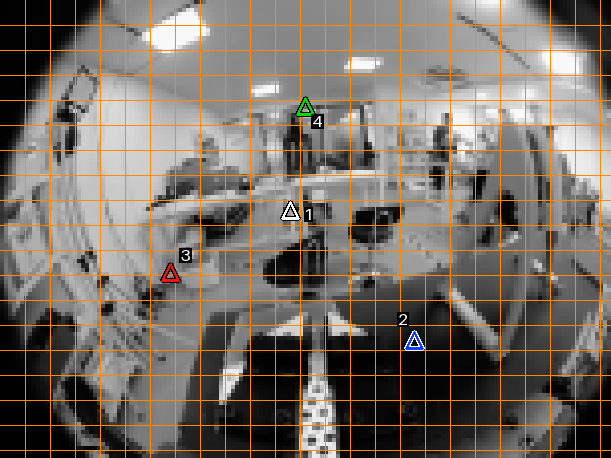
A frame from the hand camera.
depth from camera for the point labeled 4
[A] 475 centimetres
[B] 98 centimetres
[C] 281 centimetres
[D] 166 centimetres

A

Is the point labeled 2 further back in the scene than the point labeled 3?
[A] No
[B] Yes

A

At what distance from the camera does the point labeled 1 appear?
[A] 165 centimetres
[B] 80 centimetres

A

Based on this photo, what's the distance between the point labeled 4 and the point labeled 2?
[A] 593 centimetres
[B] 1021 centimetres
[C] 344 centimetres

A

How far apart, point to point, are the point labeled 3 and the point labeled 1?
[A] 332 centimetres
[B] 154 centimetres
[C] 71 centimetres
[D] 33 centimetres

B

